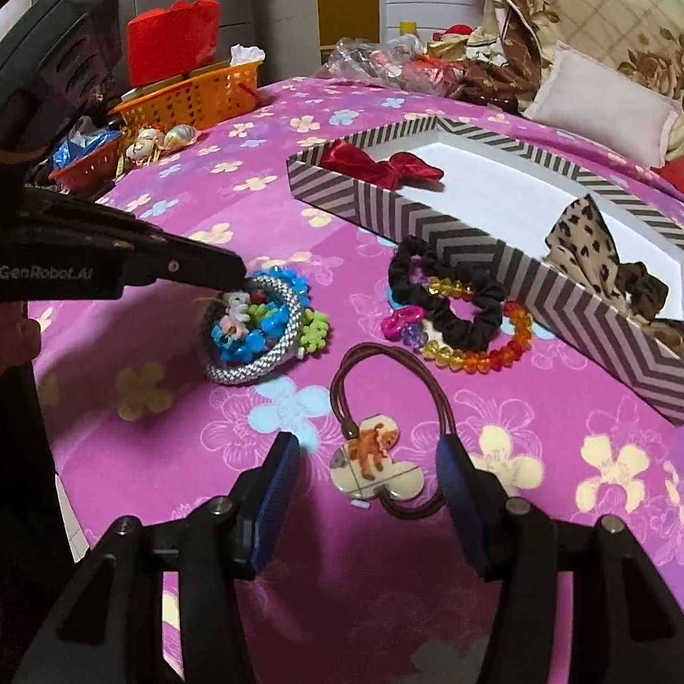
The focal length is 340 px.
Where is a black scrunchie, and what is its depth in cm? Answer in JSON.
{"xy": [462, 334], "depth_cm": 15.0}
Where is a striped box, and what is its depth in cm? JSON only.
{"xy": [568, 310], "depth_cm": 14.3}
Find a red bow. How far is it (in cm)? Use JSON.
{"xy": [346, 159], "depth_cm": 24.1}
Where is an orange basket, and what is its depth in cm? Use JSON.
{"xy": [204, 100], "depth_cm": 44.6}
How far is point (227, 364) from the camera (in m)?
0.14
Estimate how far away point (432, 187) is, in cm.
26.0
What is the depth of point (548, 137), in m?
0.37
